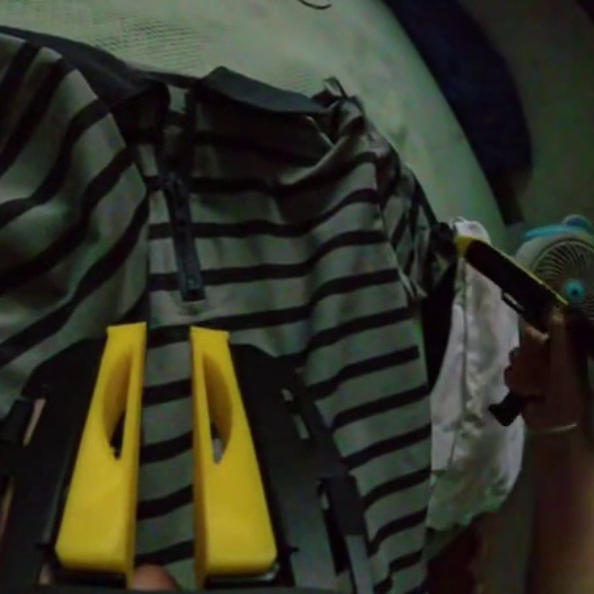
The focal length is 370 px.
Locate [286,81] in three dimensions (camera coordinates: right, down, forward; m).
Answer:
(0.003, -0.262, 0.424)

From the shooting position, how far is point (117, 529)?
53mm

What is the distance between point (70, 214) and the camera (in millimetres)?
161

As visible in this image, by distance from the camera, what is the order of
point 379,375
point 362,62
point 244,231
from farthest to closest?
point 362,62, point 379,375, point 244,231

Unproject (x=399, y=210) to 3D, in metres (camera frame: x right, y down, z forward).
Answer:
(0.120, -0.099, 0.428)

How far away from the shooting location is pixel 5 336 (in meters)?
0.135

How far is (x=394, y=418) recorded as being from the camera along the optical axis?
1.164 feet

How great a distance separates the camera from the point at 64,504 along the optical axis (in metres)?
0.055

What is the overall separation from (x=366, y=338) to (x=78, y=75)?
302 mm

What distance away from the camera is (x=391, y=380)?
0.360 m

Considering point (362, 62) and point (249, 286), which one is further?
point (362, 62)

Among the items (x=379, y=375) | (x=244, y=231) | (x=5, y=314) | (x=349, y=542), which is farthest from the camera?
(x=379, y=375)

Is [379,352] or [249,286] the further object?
[379,352]

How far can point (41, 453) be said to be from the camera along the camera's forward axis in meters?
0.061

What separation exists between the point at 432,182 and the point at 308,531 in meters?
0.699

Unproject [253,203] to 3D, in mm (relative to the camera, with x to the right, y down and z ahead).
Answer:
(-31, -72, 286)

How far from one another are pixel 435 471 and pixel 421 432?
2.47 inches

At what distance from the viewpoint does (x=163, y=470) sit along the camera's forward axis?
0.585 ft

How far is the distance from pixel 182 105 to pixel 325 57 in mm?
410

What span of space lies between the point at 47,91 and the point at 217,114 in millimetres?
132

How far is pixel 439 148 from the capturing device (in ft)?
2.595

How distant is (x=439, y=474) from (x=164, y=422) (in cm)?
34.5

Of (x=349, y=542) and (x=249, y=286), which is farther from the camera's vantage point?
(x=249, y=286)
